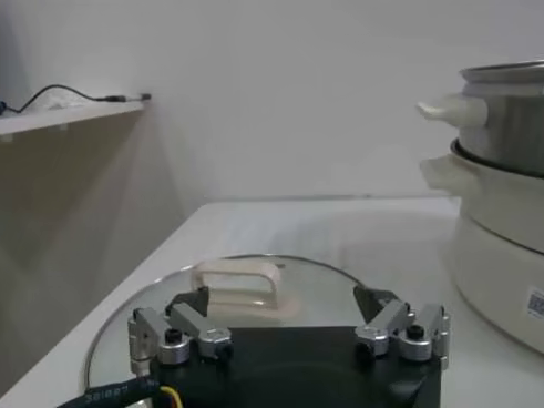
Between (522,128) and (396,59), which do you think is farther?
(396,59)

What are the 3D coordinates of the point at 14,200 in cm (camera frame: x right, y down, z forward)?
(-59.7, -0.9, 82.4)

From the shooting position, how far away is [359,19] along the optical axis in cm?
59.1

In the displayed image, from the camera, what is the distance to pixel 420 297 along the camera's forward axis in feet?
1.237

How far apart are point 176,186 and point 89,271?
0.326 metres

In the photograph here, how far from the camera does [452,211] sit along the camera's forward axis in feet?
1.935

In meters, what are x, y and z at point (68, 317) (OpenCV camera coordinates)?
(-0.523, 0.290, 0.911)

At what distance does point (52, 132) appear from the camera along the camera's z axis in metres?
0.751

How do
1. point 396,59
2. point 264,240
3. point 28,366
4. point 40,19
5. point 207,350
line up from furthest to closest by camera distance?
point 28,366 → point 40,19 → point 396,59 → point 264,240 → point 207,350

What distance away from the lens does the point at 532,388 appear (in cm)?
26.2

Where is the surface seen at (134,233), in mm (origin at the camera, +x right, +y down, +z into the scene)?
(-304, 65, 796)

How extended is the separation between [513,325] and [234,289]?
0.767 ft

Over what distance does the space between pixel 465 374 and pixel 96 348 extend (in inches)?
12.52

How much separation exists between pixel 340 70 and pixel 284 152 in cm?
17.3

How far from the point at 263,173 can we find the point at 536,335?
0.507 m

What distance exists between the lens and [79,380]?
30.0 cm

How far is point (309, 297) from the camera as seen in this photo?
1.275ft

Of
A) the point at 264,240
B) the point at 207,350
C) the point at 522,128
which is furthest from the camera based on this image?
the point at 264,240

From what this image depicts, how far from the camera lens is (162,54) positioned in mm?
668

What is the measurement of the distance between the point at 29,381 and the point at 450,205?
611 millimetres

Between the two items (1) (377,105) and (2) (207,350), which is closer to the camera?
(2) (207,350)

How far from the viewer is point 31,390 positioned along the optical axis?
0.965 ft

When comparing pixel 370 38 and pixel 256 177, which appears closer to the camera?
pixel 370 38
